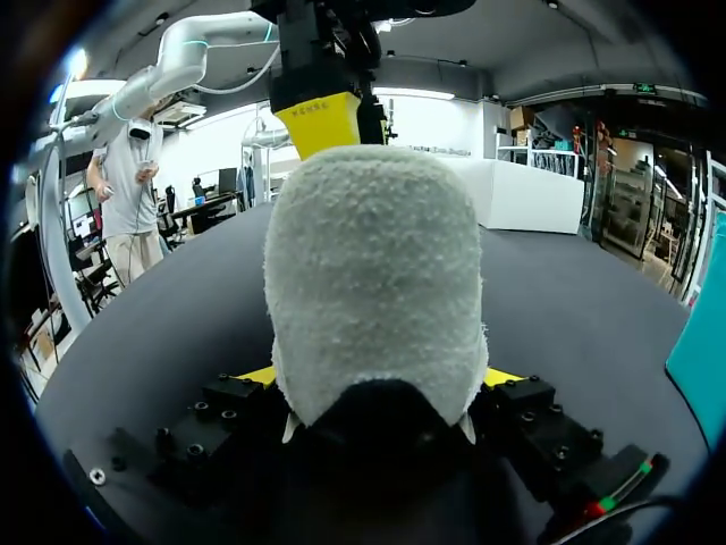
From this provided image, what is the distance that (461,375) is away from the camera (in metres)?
0.063

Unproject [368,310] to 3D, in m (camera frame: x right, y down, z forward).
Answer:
(-0.003, 0.007, 0.057)

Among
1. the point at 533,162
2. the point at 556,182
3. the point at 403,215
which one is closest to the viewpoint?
the point at 403,215

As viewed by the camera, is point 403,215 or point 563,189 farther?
point 563,189

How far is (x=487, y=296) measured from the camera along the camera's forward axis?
0.708 ft

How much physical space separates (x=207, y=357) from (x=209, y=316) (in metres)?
0.061

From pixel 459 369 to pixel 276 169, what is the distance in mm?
4867

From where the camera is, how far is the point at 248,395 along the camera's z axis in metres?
0.064

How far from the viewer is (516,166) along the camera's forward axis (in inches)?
14.67

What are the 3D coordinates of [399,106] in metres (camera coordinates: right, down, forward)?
(0.378, -3.325, 3.686)

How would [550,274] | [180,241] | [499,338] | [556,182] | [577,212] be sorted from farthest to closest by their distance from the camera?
[180,241], [577,212], [556,182], [550,274], [499,338]

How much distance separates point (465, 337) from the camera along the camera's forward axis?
0.063m

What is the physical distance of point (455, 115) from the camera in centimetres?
377.6

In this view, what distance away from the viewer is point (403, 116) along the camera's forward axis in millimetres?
3771

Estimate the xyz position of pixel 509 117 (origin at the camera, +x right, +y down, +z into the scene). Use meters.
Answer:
(2.750, -3.433, 3.627)

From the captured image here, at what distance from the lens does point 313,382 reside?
0.061 meters

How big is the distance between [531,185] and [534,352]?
0.404 m

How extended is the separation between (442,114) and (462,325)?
5.095 metres

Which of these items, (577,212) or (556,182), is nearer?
(556,182)

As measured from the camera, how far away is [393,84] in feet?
11.239

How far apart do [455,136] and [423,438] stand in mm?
5075

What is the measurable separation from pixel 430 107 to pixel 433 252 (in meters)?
5.055

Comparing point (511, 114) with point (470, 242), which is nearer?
point (470, 242)
